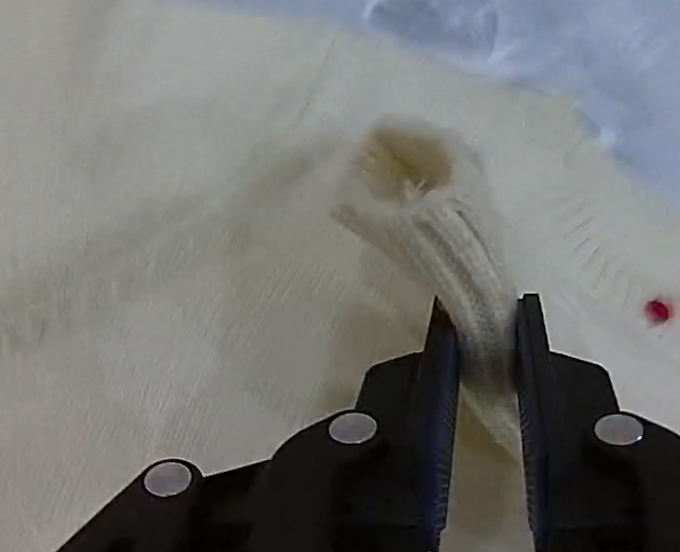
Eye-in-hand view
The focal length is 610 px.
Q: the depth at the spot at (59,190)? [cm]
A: 18.6 cm
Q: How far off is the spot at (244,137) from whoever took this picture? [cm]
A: 22.1 cm
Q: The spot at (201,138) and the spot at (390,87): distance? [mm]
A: 92 mm
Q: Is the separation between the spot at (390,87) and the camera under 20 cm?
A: No
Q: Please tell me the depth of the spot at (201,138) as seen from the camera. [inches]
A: 8.4 in
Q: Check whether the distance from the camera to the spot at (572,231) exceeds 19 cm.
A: Yes
